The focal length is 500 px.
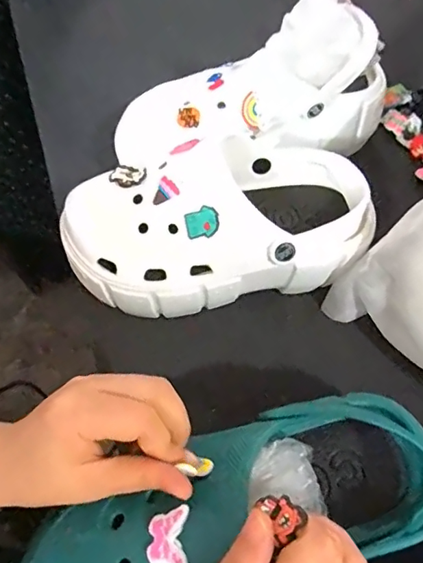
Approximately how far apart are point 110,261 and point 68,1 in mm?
460

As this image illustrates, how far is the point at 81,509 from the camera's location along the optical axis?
0.28 m

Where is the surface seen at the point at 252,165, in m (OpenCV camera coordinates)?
(0.033, -0.092, 0.409)

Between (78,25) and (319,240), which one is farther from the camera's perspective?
(78,25)

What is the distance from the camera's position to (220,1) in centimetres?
67.3

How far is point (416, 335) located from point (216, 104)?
0.24 meters

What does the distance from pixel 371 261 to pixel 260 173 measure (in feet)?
0.38

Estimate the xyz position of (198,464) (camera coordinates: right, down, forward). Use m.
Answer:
(-0.007, 0.102, 0.269)

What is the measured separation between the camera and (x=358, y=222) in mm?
381

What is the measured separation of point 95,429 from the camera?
0.26 metres

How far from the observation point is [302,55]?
403 mm

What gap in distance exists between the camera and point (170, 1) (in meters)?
0.67

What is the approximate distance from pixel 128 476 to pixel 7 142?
848mm

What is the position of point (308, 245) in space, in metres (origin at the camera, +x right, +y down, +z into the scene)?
(0.073, -0.026, 0.374)

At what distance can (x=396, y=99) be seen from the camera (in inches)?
21.43

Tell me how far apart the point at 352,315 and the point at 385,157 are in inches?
7.82

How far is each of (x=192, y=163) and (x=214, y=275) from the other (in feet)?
0.28

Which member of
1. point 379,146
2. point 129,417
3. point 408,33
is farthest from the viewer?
point 408,33

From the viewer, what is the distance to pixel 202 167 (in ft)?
1.24

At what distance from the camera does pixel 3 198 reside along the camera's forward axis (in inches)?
41.90

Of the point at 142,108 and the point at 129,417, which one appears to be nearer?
the point at 129,417

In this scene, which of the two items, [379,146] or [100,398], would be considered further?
[379,146]

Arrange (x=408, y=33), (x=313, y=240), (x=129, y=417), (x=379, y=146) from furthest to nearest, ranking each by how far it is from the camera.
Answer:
(x=408, y=33) > (x=379, y=146) > (x=313, y=240) > (x=129, y=417)
